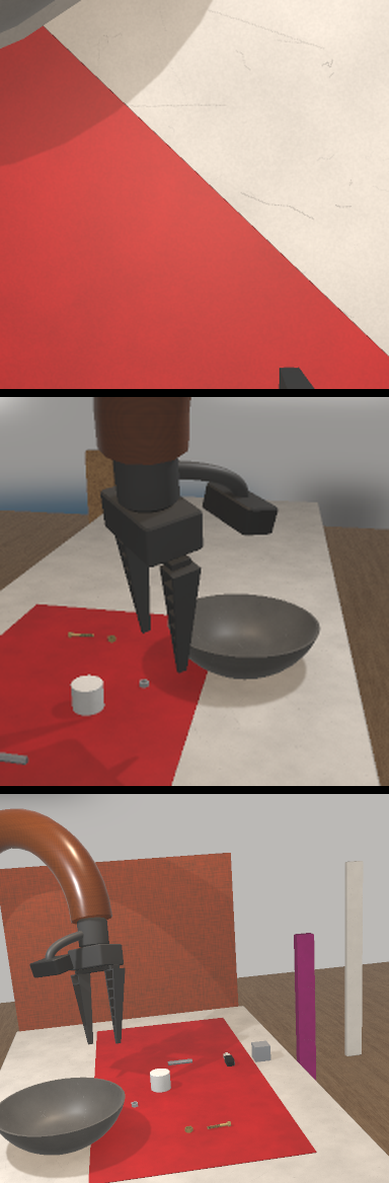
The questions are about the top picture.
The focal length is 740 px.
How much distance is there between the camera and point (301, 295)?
20.7 cm

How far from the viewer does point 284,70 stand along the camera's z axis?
0.20 m

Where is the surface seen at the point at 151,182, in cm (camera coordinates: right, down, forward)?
(-1.2, -0.3, 20.8)

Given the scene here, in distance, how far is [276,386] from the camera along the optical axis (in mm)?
211

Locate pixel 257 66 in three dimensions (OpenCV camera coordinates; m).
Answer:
(0.017, -0.035, 0.200)

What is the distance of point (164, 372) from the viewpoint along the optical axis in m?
0.21

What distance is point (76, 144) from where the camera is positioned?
209 millimetres

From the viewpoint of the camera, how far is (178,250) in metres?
0.21

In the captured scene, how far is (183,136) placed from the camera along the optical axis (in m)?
0.21

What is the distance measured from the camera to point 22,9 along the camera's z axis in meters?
0.17

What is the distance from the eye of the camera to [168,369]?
21.5 cm
